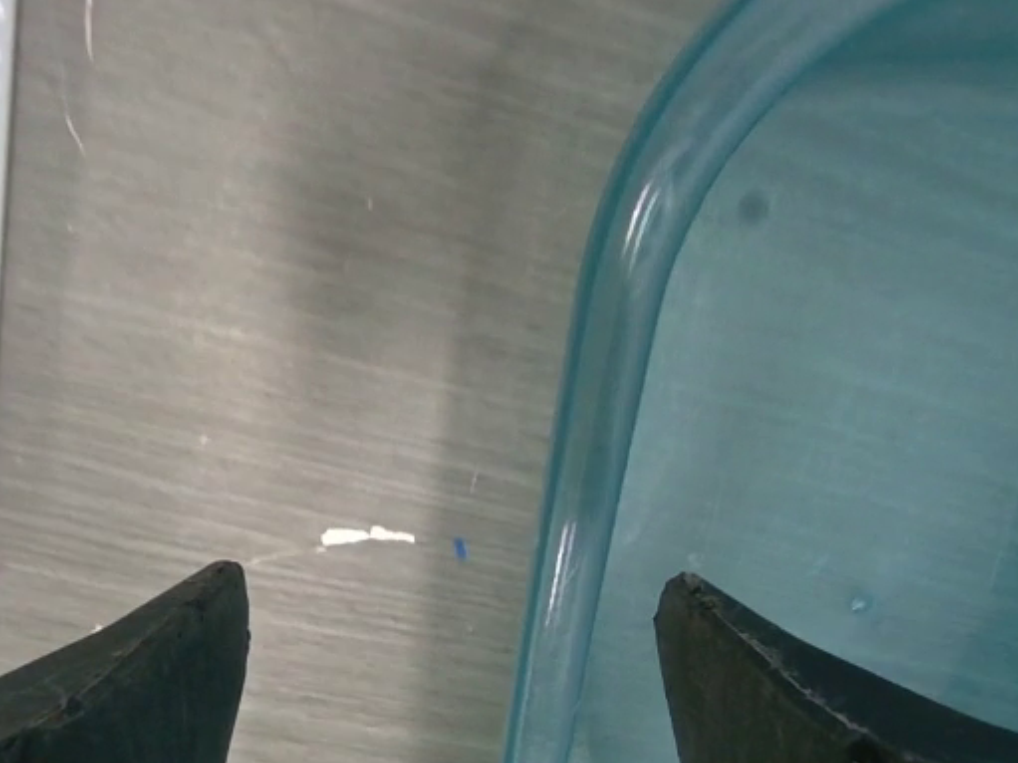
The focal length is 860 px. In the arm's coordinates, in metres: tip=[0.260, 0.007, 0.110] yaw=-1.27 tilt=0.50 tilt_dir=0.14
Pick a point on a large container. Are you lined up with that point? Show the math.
Large container: pixel (945, 395)
Going straight down, the gripper lands at: (424, 411)
Error right in the picture: about 0.153 m
Error up in the picture: about 0.002 m
Picture right, in the arm's axes = (cos(yaw), sin(yaw)) = (cos(-1.27), sin(-1.27)) = (0.296, -0.955)
Picture up, in the arm's axes = (-sin(yaw), cos(yaw)) = (0.955, 0.296)
Move = error right * picture right + error up * picture up = 0.153 * (0.296, -0.955) + 0.002 * (0.955, 0.296) = (0.047, -0.146) m
New position = tip + move = (0.260, 0.007) + (0.047, -0.146) = (0.307, -0.139) m
Distance to move = sqrt(0.047^2 + (-0.146)^2) = 0.153 m
Lined up (within 0.02 m)? 0.153 >= 0.02, so no
